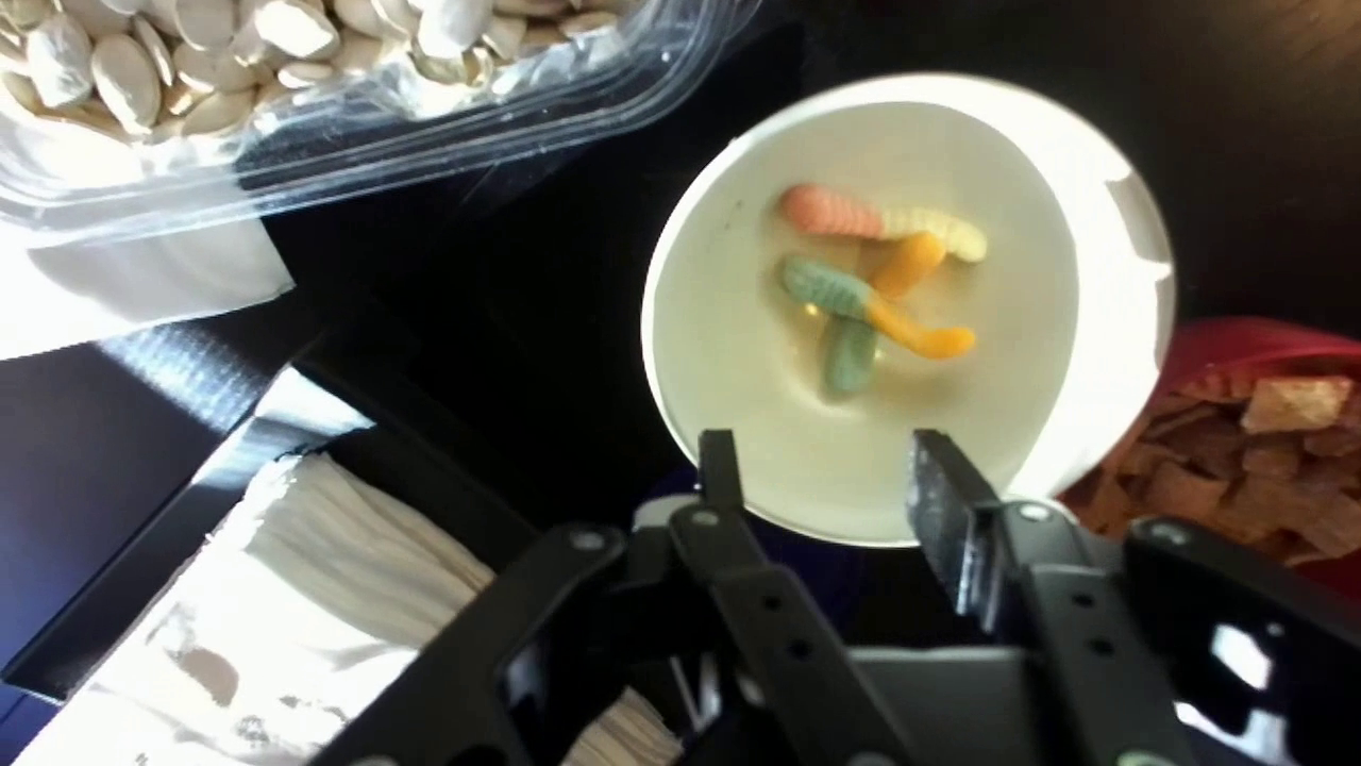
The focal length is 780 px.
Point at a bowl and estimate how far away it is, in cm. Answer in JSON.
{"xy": [734, 373], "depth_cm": 20.0}
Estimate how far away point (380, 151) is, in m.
0.16
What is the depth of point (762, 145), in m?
0.16
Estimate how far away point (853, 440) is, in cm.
21.5
